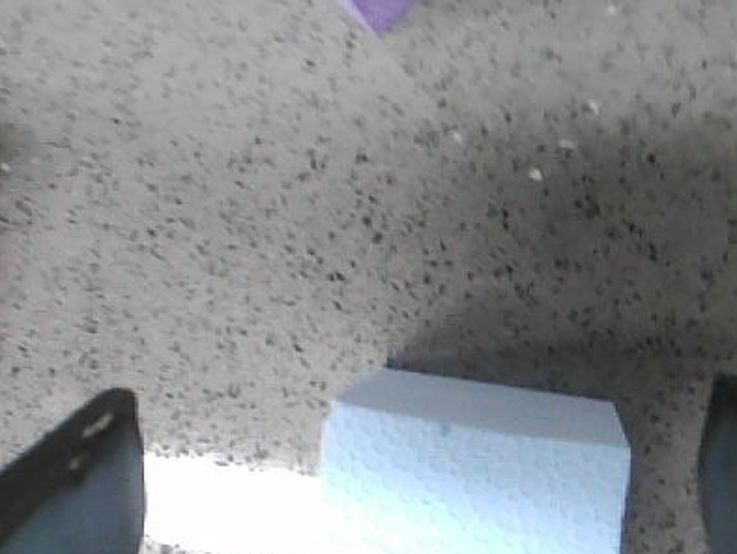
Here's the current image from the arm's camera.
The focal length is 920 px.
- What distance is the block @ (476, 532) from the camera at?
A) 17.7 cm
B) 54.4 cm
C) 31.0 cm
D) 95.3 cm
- A
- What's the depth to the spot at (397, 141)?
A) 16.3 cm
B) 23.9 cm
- B
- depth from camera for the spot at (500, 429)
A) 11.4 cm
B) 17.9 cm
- B
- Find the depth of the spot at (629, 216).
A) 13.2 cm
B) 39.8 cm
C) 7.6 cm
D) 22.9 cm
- D
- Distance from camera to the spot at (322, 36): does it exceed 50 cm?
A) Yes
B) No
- B
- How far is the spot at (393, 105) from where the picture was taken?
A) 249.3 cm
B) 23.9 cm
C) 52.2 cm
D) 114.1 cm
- B
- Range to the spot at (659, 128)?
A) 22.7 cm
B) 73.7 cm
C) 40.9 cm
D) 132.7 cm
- A
